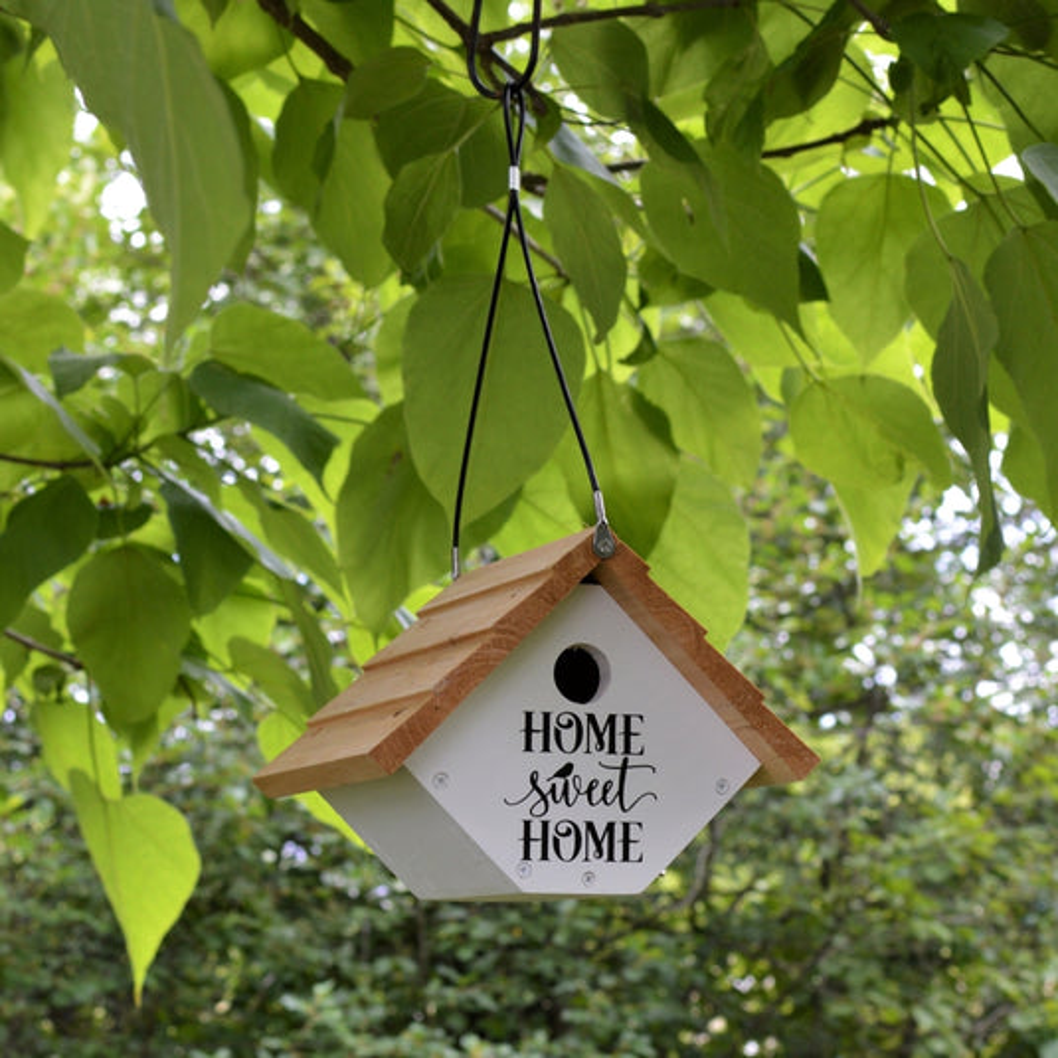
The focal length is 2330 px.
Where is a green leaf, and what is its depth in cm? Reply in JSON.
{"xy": [971, 392], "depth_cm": 80.5}
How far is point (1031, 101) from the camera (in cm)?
87.8
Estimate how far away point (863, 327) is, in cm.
97.3
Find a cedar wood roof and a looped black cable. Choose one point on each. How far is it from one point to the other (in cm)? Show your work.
Cedar wood roof: at (487, 641), depth ≈ 78.0 cm
Looped black cable: at (519, 226), depth ≈ 82.3 cm
Difference across the image ≈ 14.5 cm
Depth difference = 82.3 − 78.0 = 4.3 cm
Total distance = √(difference across the image² + depth difference²) = √(14.5² + 4.3²) = 15.1 cm
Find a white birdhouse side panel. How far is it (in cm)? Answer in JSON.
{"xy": [584, 758], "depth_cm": 81.8}
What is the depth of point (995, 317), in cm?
81.9
